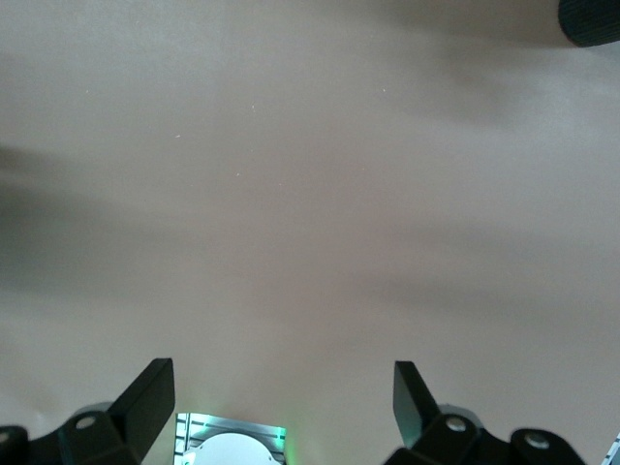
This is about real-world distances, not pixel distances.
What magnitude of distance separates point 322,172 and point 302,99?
10.1 cm

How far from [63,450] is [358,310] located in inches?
20.30

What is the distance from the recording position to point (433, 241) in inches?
21.73

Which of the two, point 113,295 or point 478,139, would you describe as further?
point 113,295

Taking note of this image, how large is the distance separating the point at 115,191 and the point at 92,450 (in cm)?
51.4

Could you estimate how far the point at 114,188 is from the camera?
0.54m

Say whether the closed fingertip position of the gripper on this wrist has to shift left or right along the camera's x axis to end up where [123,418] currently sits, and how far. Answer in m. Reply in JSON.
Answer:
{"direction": "left", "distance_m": 0.046}

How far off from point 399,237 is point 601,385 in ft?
1.44

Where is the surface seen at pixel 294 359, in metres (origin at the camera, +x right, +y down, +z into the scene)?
(-0.029, 0.210, 0.624)

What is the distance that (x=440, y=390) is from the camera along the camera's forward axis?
0.64 metres

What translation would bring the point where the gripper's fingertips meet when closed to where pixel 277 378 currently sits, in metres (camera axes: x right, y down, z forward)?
(-0.049, 0.186, 0.472)

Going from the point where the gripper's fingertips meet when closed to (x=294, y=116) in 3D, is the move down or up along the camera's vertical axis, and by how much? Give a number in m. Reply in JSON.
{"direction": "up", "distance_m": 0.217}

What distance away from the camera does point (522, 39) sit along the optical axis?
46.6 cm

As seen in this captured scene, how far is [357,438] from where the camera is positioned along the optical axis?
2.206 ft

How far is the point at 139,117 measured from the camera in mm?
507

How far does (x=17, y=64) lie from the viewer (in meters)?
0.49

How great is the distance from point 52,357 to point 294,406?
42.2cm

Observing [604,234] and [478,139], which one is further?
[604,234]

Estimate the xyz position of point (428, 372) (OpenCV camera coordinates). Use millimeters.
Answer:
(194, 231, 623)

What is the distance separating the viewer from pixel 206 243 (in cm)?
56.2

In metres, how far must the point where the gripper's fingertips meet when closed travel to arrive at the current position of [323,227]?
0.39

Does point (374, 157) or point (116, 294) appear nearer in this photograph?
point (374, 157)

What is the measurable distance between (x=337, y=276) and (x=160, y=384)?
1.466ft

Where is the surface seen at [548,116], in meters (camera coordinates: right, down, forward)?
(0.314, -0.156, 0.494)

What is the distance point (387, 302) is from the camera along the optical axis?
58.6cm

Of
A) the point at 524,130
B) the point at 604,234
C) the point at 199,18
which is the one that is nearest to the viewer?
the point at 199,18

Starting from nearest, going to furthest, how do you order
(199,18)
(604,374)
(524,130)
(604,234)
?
(199,18) → (524,130) → (604,234) → (604,374)
